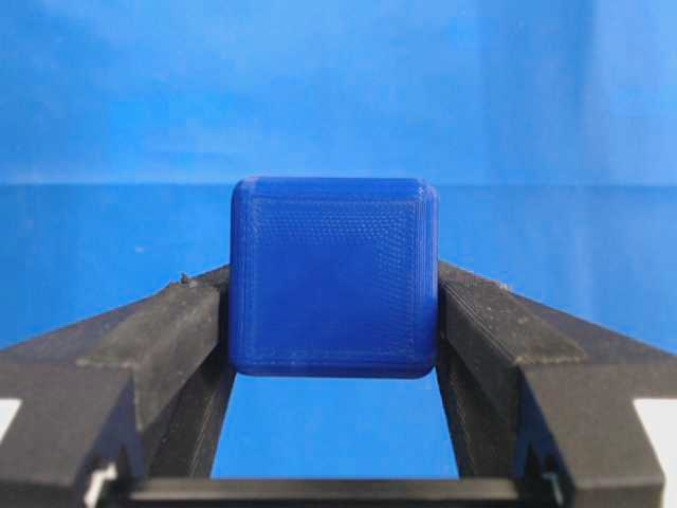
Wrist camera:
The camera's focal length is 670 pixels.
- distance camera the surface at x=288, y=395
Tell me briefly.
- From where the picture was taken, the surface at x=288, y=395 is about 38.4 cm away.
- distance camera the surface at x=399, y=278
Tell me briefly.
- From where the picture was taken, the surface at x=399, y=278 is about 13.6 cm away.
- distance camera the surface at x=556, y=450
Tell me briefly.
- From where the picture was taken, the surface at x=556, y=450 is about 8.6 cm away.
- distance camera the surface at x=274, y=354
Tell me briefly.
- From where the picture was taken, the surface at x=274, y=354 is about 13.4 cm away.
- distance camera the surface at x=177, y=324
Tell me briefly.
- From where the picture was taken, the surface at x=177, y=324 is about 11.7 cm away.
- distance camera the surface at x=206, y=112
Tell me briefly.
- From where the picture was taken, the surface at x=206, y=112 is about 40.6 cm away.
